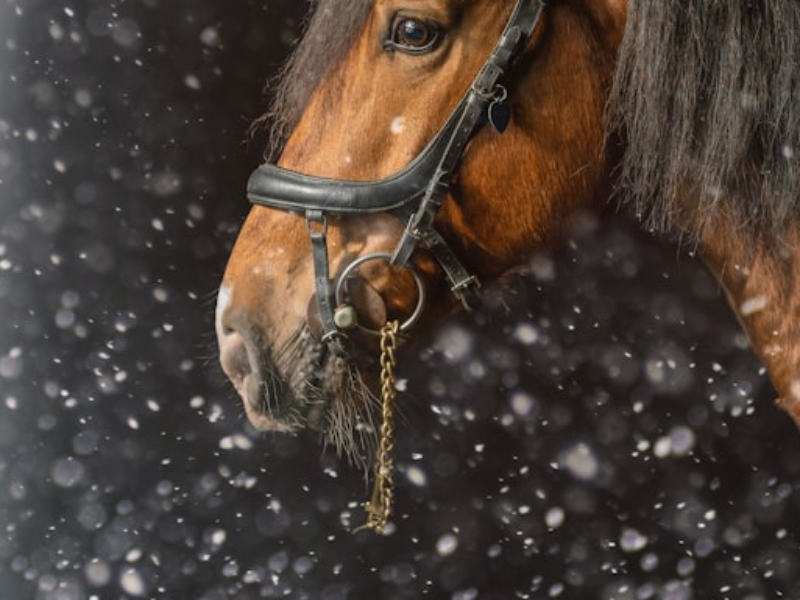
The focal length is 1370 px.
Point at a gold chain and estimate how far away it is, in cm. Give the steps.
Pixel: (385, 440)
Endpoints: (378, 530), (392, 321)
Span in pixels = sqrt((392 - 378)^2 + (530 - 321)^2) = 209 px
True span ≈ 20.0 cm
Depth = focal length * true span / span in pixels = 1370 * 20.0 / 209 = 131.1 cm
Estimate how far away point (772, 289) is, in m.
1.225
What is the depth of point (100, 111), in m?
1.802
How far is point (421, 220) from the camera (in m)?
1.229
